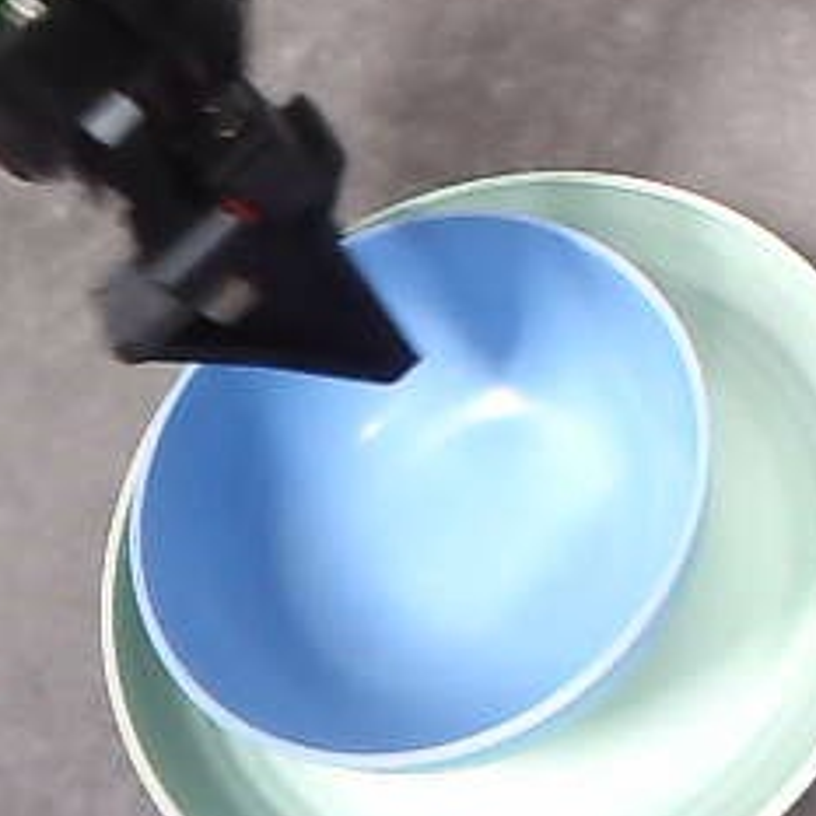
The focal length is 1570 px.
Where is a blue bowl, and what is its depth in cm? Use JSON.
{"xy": [386, 576], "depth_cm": 39.9}
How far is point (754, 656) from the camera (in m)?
0.36
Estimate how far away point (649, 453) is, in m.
0.39
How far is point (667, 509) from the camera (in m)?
0.38
